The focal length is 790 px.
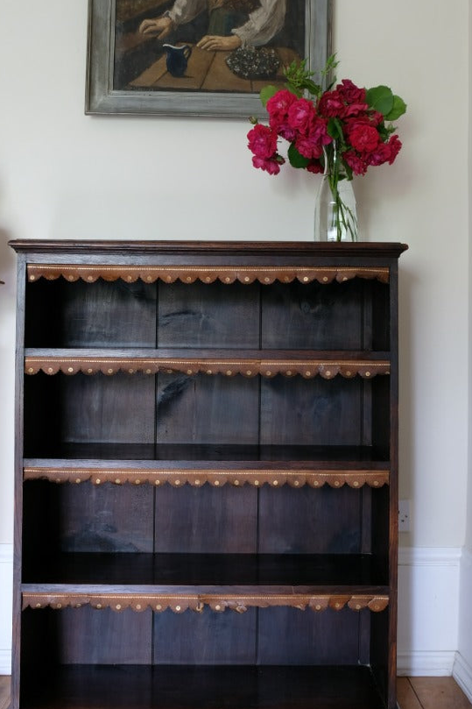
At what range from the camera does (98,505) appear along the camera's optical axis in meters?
2.31

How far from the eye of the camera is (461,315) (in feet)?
7.73

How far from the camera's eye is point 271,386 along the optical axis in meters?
2.28

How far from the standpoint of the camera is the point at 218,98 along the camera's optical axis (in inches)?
90.9

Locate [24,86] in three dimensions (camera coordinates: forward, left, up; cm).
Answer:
(235, 64, 81)

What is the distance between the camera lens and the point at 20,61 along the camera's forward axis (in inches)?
92.2

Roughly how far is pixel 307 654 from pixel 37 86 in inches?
72.5

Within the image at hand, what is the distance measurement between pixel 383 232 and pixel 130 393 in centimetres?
89

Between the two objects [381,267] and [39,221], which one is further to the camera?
[39,221]

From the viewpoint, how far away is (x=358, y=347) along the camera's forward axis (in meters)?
2.27

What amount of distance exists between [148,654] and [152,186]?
1.35m

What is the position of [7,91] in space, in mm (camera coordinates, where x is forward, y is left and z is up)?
(2346, 690, 793)

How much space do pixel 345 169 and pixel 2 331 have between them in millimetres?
1118

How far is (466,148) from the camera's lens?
2347mm

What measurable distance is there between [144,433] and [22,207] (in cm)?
77

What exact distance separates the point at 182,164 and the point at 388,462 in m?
1.06

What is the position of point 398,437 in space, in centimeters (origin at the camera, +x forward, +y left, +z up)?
(200, -41, -21)

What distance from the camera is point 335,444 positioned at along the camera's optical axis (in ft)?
7.48

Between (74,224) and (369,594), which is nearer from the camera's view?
(369,594)

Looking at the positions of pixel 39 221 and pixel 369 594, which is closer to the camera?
pixel 369 594

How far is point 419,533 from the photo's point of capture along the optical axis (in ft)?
7.78
